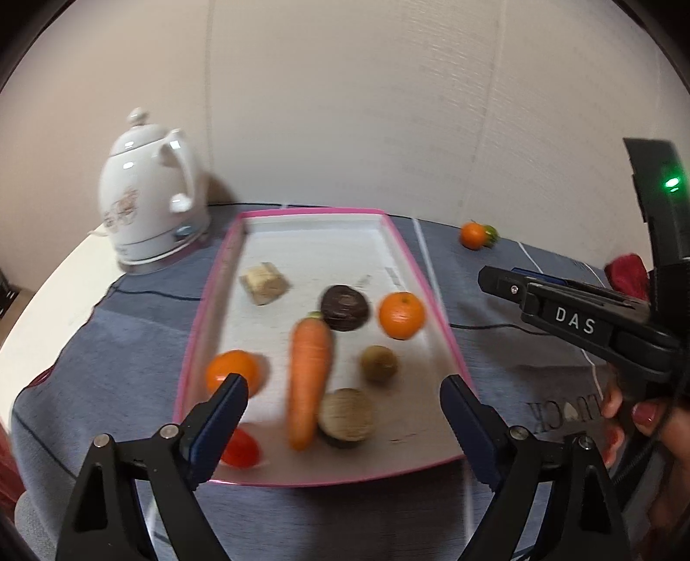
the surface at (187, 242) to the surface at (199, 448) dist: 286 mm
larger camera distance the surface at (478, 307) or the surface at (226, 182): The surface at (226, 182)
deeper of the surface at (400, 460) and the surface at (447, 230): The surface at (447, 230)
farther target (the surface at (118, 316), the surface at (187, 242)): The surface at (187, 242)
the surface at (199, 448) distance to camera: 59 mm
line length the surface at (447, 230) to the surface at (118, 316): 437 mm
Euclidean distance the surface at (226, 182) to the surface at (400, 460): 421 mm
